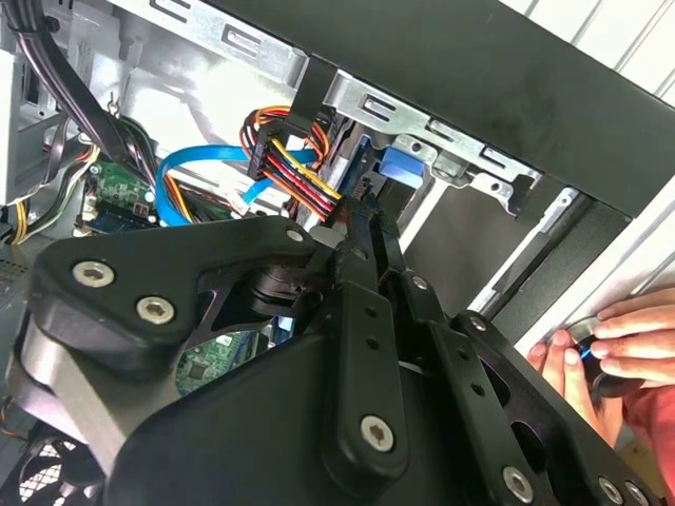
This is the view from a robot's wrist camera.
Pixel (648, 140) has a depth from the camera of 0.138 m.
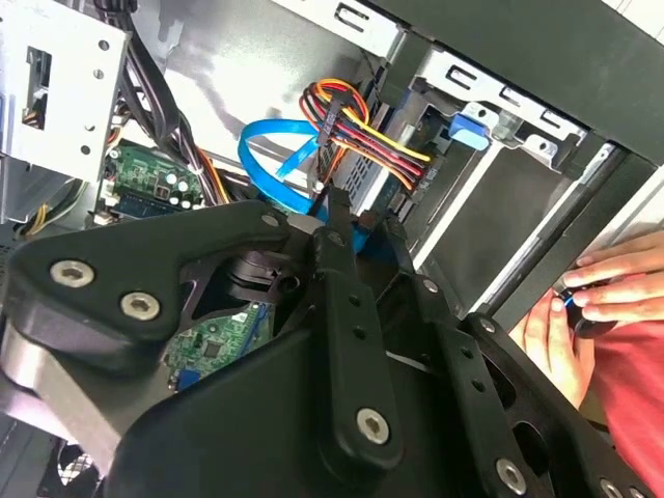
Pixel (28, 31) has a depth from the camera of 0.136 m.
